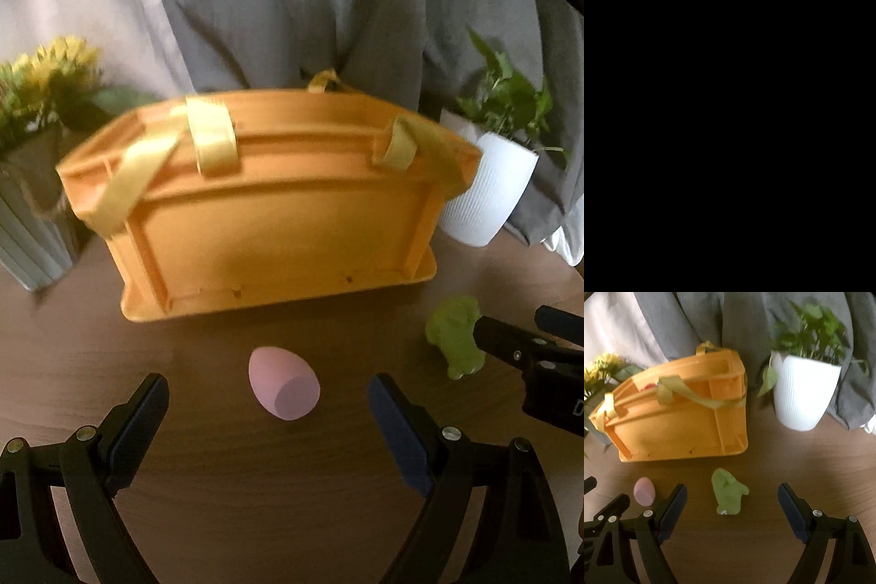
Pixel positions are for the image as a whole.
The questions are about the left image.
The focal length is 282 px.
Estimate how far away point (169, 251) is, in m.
0.181
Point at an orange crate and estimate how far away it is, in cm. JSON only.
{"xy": [271, 227], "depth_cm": 18.1}
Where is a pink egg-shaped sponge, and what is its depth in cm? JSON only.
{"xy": [285, 388], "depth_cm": 14.9}
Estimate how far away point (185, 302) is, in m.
0.213
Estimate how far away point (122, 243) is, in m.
0.165
